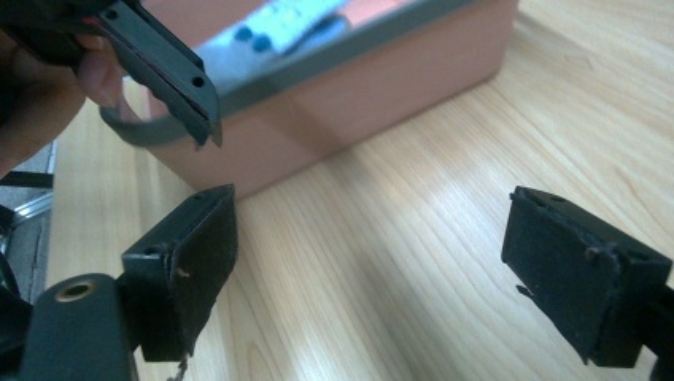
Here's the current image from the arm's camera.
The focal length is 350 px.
> How much distance separates the camera from the bin wall located at (382, 102)?
About 0.222 meters
> Which is farther away in this picture, the spot at (429, 305) or the spot at (32, 199)?
The spot at (32, 199)
> Tell me the distance between the camera and the spot at (485, 94).
About 0.247 meters
> Where along the depth axis is the spot at (329, 356), counting from the camera?
About 0.173 meters
> Find the distance between the spot at (326, 288) and the camera.
About 0.193 meters
> i need the depth for the spot at (600, 32)
About 0.257 meters
> Estimate the distance between the camera and the spot at (536, 215).
About 0.081 meters
